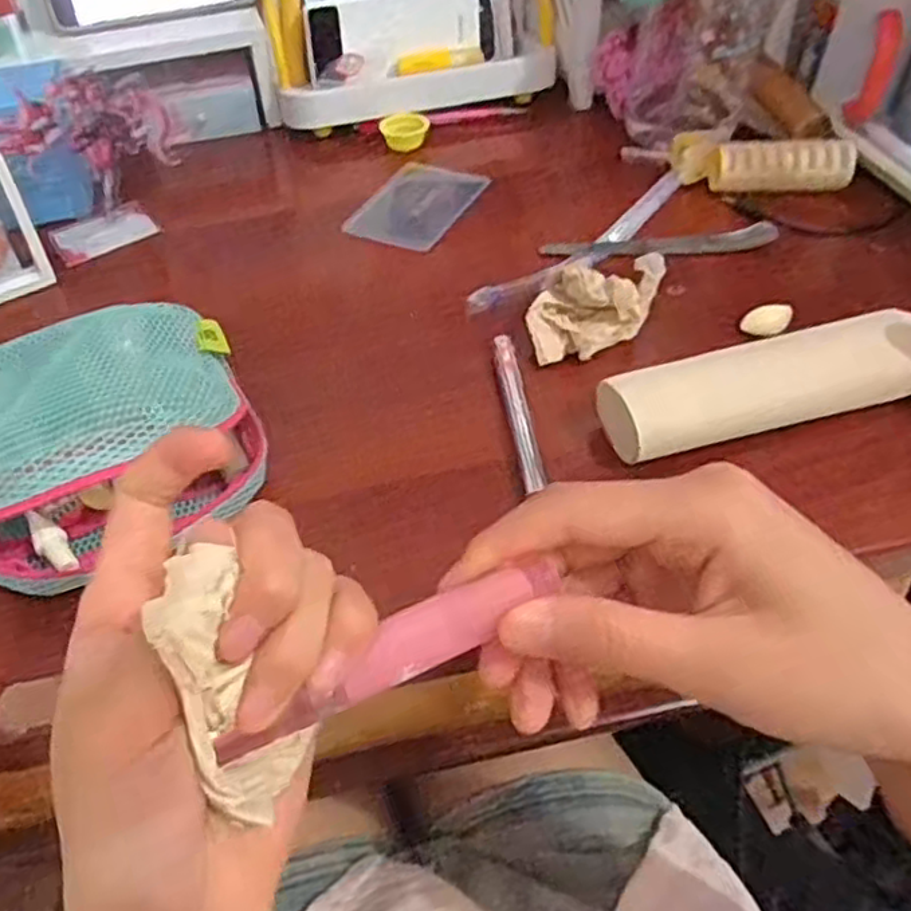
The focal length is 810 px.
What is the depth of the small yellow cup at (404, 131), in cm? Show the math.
Endpoints: (377, 127), (430, 127)
Physical size ≈ 4.2 cm
Size in the image = 430 − 377 = 53 px
Depth = focal length × physical size ÷ size in the image = 810 × 4.2 ÷ 53 = 64.2 cm
